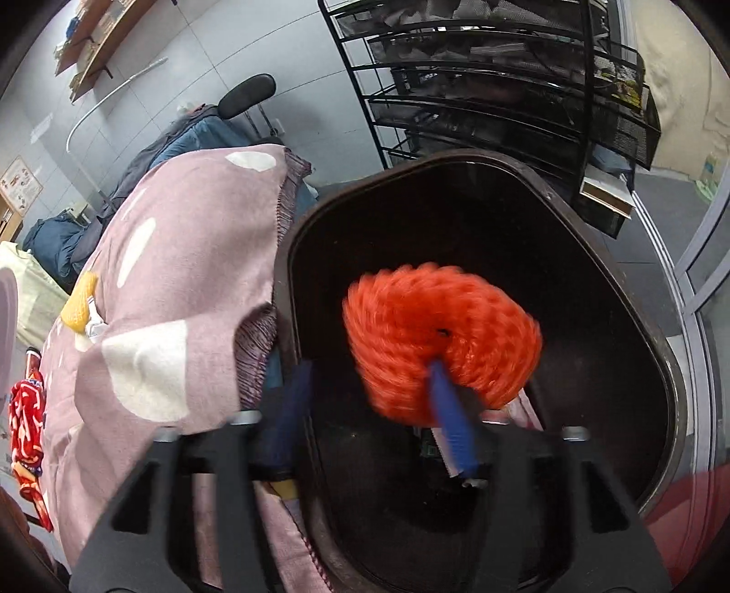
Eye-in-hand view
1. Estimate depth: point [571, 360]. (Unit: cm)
18.3 cm
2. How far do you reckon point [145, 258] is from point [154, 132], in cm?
172.6 cm
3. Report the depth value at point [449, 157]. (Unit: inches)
8.4 in
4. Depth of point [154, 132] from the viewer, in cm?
108.9 cm
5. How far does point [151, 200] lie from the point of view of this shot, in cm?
23.2 cm
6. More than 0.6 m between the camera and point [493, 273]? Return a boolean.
false
